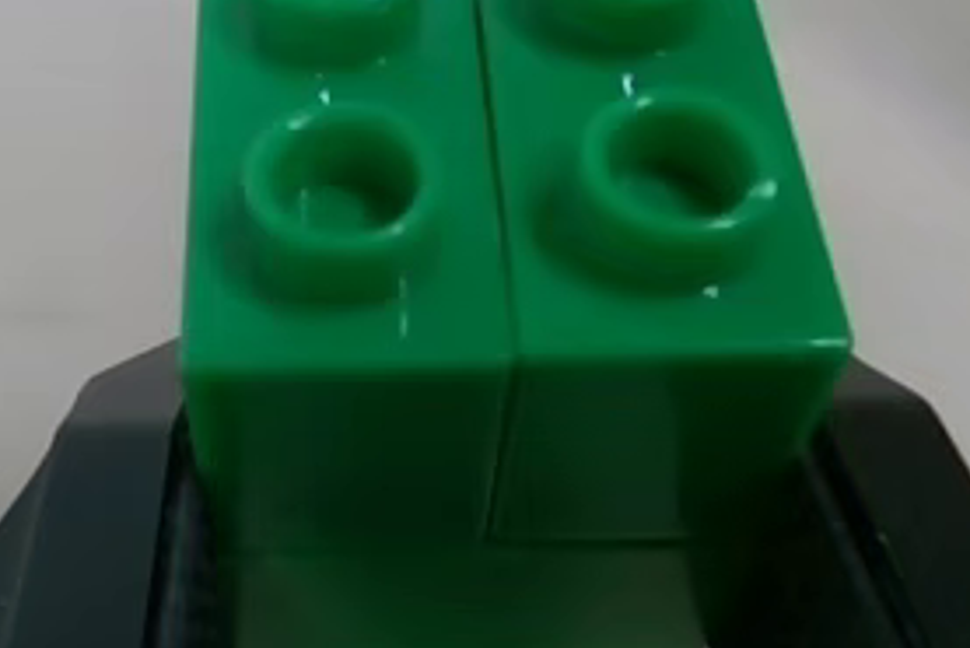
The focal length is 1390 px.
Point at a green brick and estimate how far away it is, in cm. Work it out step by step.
Location: (684, 334)
Endpoints: (505, 219), (813, 208)
Apparent size = √((813 - 505)² + (219 - 208)²) = 308 px
True size ≈ 1.6 cm
Depth = focal length · true size / apparent size = 1390 · 1.6 / 308 = 7.2 cm
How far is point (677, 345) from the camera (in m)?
0.07
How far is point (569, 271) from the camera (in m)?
0.07
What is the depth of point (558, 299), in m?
0.07
